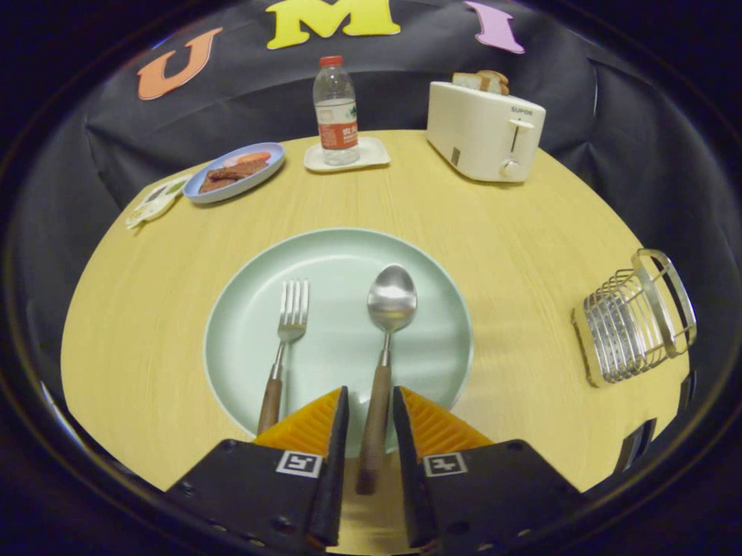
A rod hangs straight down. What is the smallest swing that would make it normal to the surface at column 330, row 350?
0°
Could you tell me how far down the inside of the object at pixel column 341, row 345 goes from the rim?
2.4 centimeters
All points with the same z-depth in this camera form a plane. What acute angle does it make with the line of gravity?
56°
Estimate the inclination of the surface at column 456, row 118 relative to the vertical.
1°
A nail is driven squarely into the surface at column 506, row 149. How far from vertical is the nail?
89°
